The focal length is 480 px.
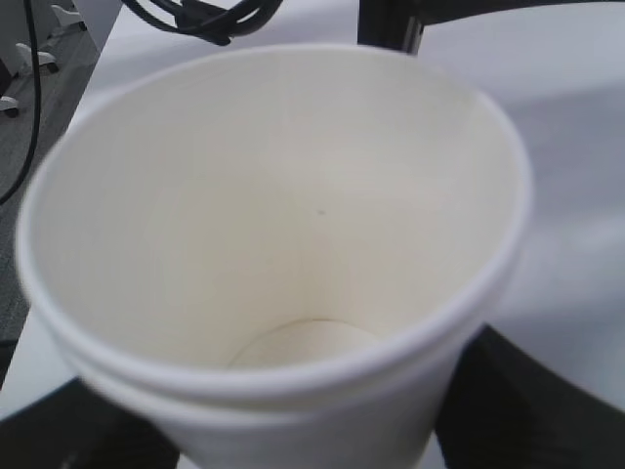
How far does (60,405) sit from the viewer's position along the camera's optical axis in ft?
0.242

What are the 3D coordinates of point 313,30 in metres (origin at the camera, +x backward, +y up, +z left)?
(-0.444, 0.171, 0.001)

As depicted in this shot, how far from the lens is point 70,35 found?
2.241 metres

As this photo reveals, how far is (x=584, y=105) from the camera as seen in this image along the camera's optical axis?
0.926ft

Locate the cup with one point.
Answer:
(283, 244)

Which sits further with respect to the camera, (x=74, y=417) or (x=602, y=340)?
(x=602, y=340)

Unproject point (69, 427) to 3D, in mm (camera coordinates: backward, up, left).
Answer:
(-69, -30, 35)

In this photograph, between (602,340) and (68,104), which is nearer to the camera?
(602,340)

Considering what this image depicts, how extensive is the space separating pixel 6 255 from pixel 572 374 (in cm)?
143.9

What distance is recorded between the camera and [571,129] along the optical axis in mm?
269

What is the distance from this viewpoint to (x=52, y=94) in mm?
1794

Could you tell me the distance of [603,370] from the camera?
0.172m

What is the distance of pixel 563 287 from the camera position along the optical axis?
0.199 meters

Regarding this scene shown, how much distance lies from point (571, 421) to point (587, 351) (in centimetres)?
12.8

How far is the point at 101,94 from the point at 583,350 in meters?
0.391

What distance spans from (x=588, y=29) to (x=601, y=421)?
0.353 m

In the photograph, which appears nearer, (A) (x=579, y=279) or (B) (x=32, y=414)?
(B) (x=32, y=414)

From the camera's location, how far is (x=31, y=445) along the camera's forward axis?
0.213ft
